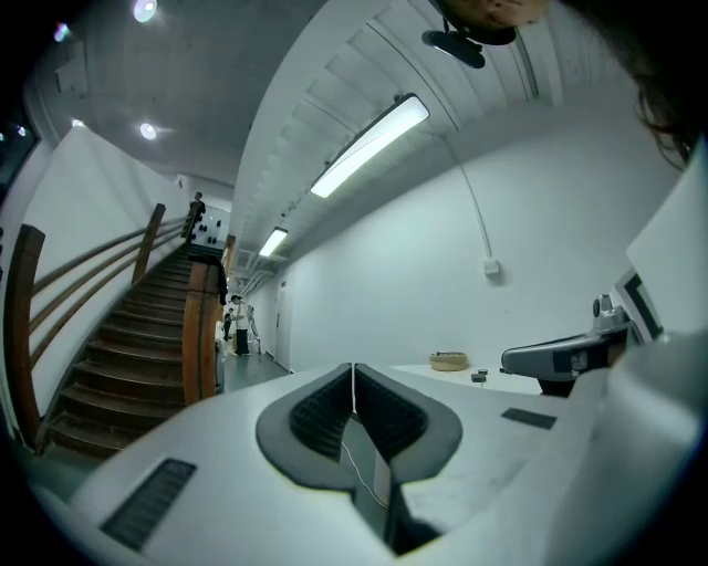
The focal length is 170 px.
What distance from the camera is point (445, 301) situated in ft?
3.354

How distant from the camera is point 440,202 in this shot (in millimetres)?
1125

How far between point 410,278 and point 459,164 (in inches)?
39.27

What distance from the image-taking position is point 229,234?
8.112ft

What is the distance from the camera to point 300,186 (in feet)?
6.066

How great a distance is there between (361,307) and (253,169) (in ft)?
5.681

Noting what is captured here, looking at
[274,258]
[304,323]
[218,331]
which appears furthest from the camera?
[274,258]

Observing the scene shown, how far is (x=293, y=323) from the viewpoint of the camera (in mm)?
2917

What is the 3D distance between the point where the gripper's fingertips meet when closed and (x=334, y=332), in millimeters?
1894

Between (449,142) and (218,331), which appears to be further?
(218,331)

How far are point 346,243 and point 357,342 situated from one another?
3.743 ft

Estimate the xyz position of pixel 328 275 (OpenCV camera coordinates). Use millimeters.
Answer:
(-332, -105, 2224)

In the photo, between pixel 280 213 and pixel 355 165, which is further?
pixel 280 213

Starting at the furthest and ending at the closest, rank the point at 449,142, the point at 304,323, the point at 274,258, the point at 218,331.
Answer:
1. the point at 274,258
2. the point at 304,323
3. the point at 218,331
4. the point at 449,142

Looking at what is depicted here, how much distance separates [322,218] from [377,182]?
3.660 feet

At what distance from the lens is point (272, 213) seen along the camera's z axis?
237.6 centimetres

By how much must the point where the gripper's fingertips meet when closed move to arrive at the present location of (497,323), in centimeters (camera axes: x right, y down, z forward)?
(80.0, 16.9, 64.6)

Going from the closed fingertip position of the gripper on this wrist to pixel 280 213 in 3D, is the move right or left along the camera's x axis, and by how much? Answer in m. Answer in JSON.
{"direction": "left", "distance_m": 1.134}

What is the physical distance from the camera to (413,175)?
1.356 metres

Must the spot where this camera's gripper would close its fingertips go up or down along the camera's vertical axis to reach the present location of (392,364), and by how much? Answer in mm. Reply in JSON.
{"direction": "down", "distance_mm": 595}

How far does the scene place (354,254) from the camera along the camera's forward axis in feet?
6.056

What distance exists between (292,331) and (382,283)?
2.161m

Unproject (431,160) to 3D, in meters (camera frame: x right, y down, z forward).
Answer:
(0.699, -1.089, 1.206)

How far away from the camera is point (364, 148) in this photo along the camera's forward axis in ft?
3.385

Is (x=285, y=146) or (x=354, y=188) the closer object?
(x=285, y=146)

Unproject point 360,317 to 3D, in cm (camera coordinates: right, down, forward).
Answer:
(7.1, 33.7, 162.5)

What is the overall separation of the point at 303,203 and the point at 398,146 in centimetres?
143.8
